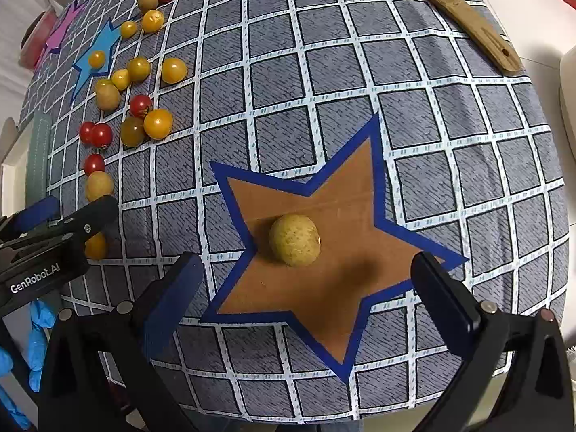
Give me the direct distance from the brown star near (332, 242) to the single longan near (295, 240). [mm] A rough figure will do. -> 29
How much is the width of the single longan, in mm? A rough figure will do. -> 30
Checking: how far is the single longan from my camera right now, in mm? A rough figure will do. -> 139
